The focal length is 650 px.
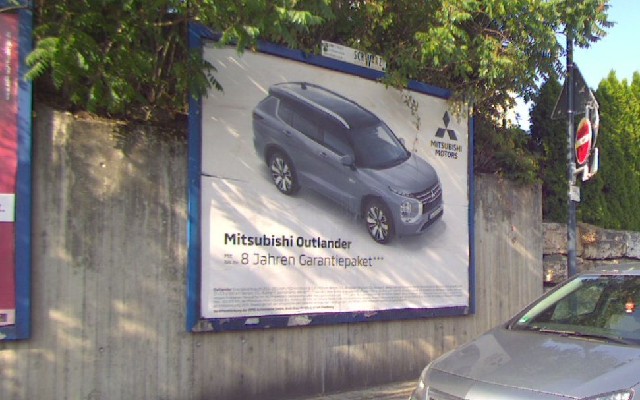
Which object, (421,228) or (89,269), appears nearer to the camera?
(89,269)

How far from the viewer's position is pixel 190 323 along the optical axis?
20.4 feet

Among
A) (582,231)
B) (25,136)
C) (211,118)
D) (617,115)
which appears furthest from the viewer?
(617,115)

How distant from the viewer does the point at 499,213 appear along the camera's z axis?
8705mm

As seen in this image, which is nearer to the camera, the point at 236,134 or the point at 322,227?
the point at 236,134

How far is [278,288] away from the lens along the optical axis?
6.70 m

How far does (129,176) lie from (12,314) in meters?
1.44

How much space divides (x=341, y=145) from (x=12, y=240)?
319 cm

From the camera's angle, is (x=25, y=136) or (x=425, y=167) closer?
(x=25, y=136)

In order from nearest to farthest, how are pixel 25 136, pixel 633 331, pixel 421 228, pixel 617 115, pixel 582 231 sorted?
pixel 633 331 → pixel 25 136 → pixel 421 228 → pixel 582 231 → pixel 617 115

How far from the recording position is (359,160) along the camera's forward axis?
7.35m

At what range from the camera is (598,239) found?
993 centimetres

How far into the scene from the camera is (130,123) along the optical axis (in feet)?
20.5

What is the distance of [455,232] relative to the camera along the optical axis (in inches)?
320

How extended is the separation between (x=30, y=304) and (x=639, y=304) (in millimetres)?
4917

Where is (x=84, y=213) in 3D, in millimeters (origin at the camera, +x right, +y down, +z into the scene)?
(-1986, 127, 6098)

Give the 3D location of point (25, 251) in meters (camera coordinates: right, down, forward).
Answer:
(-2.39, 0.42, 5.91)

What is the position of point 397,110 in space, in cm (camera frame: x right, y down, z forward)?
(93, -102, 776)

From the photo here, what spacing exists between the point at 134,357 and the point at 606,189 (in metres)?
8.64

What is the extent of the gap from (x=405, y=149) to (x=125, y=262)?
3.34 meters

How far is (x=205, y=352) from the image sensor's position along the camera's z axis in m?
6.29

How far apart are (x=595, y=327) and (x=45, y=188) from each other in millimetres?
4657

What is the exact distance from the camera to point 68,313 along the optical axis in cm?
599
